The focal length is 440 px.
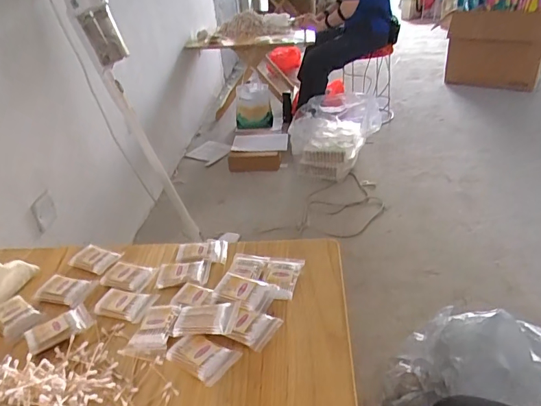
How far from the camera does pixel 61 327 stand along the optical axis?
679mm

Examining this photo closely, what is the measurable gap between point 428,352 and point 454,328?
91mm

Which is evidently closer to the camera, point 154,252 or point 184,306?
point 184,306

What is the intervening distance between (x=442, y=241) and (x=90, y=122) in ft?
4.137

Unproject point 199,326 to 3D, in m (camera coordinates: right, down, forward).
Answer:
(-0.101, 0.178, 0.635)

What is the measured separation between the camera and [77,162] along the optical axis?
4.782ft

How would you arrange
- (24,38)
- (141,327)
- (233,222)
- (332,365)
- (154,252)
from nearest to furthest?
(332,365) < (141,327) < (154,252) < (24,38) < (233,222)

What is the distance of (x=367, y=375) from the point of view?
1.272m

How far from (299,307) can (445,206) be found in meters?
1.273

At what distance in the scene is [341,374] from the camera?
1.884 ft

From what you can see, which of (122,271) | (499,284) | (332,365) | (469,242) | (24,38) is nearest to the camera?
(332,365)

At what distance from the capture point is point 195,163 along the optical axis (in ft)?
7.377

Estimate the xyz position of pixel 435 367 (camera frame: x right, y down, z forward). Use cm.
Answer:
(35.9, 36.0, 96.5)

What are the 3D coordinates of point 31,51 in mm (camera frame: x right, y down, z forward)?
(-661, -421, 1223)

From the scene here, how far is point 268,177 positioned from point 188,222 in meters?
0.651

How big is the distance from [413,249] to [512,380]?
69.6 centimetres

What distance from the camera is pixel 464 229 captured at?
5.385 ft

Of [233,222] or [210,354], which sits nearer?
[210,354]

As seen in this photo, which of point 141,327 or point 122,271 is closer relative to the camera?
point 141,327

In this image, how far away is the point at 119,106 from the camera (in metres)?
1.347

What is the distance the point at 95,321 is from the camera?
68.4 cm

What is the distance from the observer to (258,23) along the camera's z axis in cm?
240.6

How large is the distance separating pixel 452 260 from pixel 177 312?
1125mm
